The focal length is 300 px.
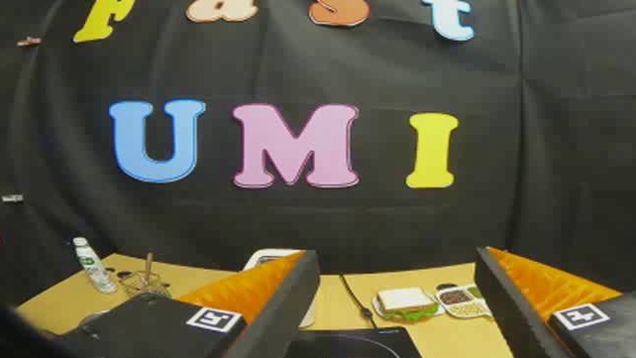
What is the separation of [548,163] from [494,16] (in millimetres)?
622

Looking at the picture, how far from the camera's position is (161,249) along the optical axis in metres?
0.822

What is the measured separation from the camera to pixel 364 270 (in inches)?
33.44

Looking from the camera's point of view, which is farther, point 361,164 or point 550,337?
point 361,164

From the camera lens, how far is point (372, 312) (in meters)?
0.613

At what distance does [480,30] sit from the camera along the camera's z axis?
77.2 cm

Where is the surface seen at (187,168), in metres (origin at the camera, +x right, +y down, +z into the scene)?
(-0.383, -0.024, 0.798)

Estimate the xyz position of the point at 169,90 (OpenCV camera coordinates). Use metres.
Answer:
(-0.468, -0.272, 0.772)

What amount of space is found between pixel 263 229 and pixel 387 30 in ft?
2.440

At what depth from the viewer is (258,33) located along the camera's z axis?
76.1 cm

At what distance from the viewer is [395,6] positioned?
75.9 centimetres

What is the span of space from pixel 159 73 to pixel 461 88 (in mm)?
950

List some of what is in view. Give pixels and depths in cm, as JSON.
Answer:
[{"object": "sandwich", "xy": [406, 303], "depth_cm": 58.1}, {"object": "dish", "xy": [463, 299], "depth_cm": 59.3}]

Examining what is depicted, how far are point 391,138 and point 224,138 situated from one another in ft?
1.535

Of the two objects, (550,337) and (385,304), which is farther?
(385,304)

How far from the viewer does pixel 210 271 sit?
0.849 meters

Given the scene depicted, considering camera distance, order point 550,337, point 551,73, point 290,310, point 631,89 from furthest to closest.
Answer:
point 551,73
point 631,89
point 290,310
point 550,337

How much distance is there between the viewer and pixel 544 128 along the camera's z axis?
2.315ft
